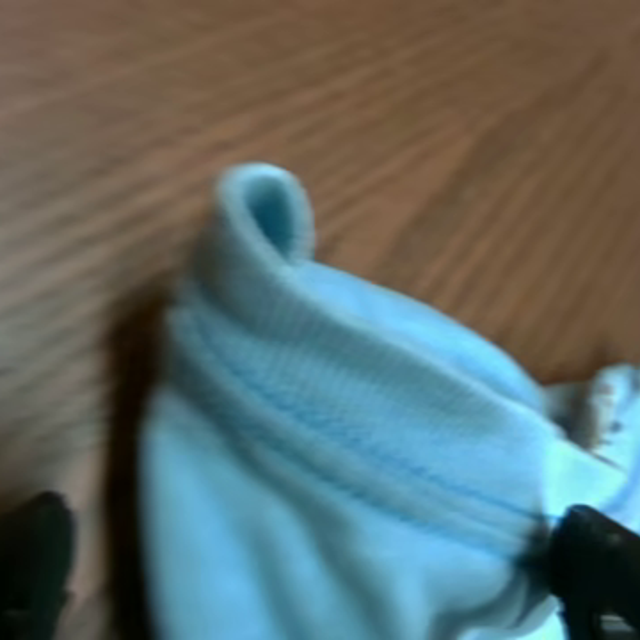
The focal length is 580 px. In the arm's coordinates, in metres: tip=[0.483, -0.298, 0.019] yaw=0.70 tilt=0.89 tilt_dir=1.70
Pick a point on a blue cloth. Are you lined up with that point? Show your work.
Blue cloth: pixel (368, 464)
Where the gripper would land if lowered vertically: (311, 526)
Offset right in the image ≈ 0.006 m
Offset up in the image ≈ 0.010 m
Image right, in the arm's axes = (cos(yaw), sin(yaw)) = (cos(0.70), sin(0.70)) = (0.765, 0.644)
Image up, in the arm's axes = (-sin(yaw), cos(yaw)) = (-0.644, 0.765)
Move = offset right · image right + offset up · image up = 0.006 · (0.765, 0.644) + 0.010 · (-0.644, 0.765) = (-0.002, 0.012) m
Target = tip + move = (0.483, -0.298) + (-0.002, 0.012) = (0.481, -0.286) m
Distance to move = √((-0.002)² + 0.012²) = 0.012 m
Lined up (within 0.02 m)? 0.012 < 0.02, so yes
